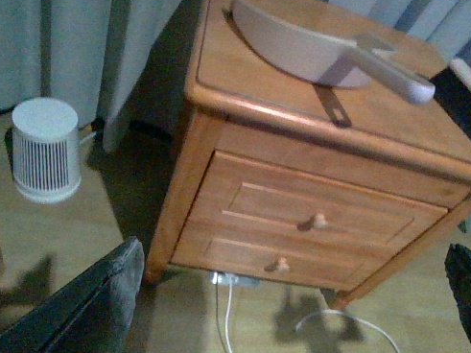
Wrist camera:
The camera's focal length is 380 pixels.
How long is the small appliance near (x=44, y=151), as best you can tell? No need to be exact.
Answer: 9 in
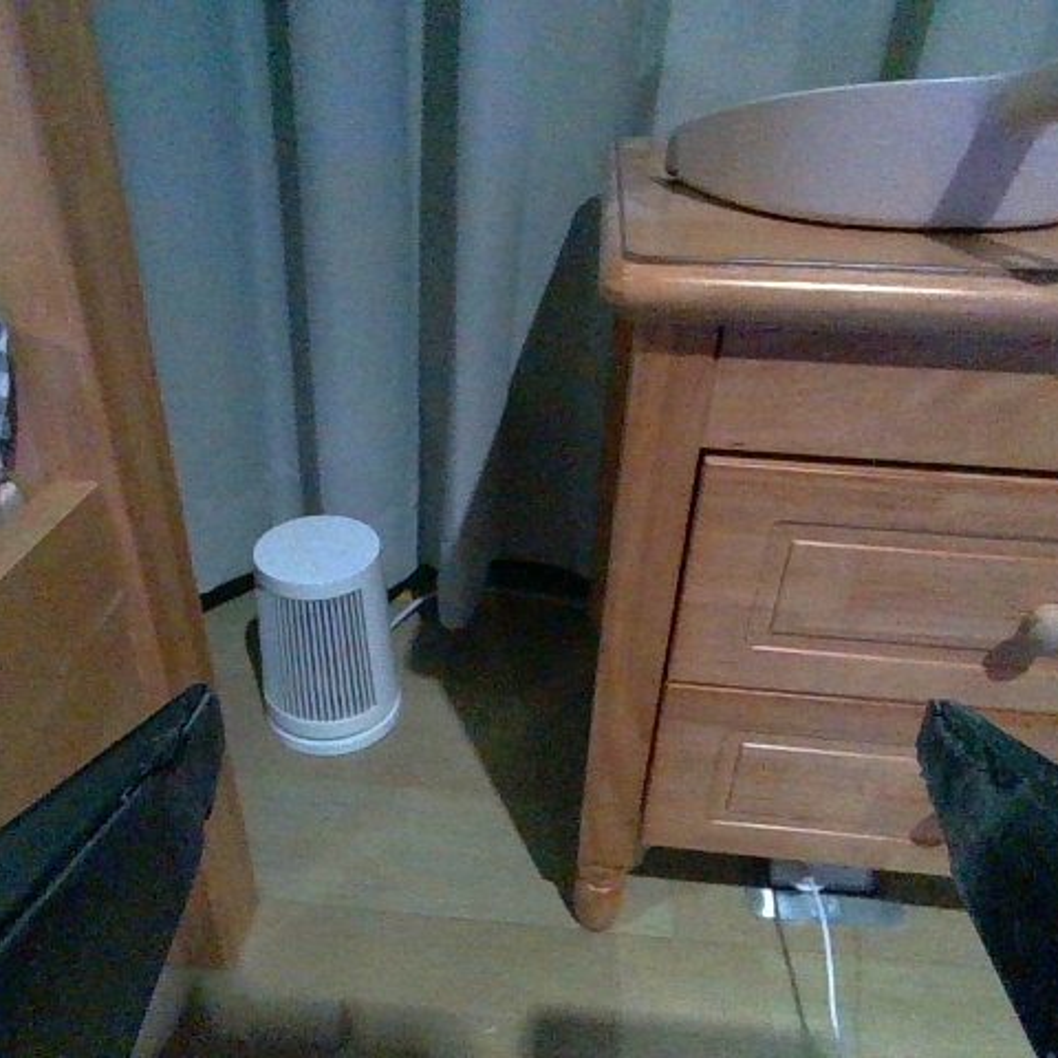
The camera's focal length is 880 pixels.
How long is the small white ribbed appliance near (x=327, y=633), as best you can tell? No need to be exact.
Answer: 9 in
